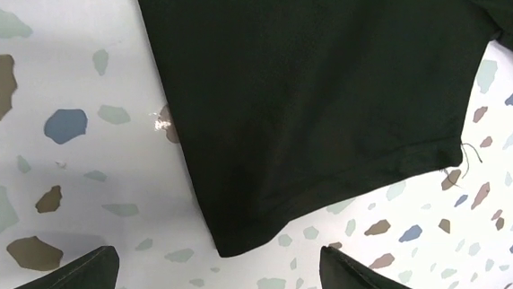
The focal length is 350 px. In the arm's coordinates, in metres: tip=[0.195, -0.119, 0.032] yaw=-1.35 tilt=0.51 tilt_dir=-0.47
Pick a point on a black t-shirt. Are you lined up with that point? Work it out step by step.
Black t-shirt: pixel (317, 91)
Going straight down, the gripper lands at: (202, 225)
Gap right in the picture ~ 0.055 m
Gap up in the picture ~ 0.061 m
Picture right, in the arm's axes = (cos(yaw), sin(yaw)) = (cos(-1.35), sin(-1.35)) = (0.219, -0.976)
Picture up, in the arm's axes = (-sin(yaw), cos(yaw)) = (0.976, 0.219)
Move = gap right * picture right + gap up * picture up = 0.055 * (0.219, -0.976) + 0.061 * (0.976, 0.219) = (0.072, -0.040) m
Goal = tip + move = (0.195, -0.119) + (0.072, -0.040) = (0.267, -0.159) m
Length of the move = sqrt(0.072**2 + (-0.040)**2) = 0.082 m
Lined up (within 0.02 m)? 0.082 >= 0.02, so no
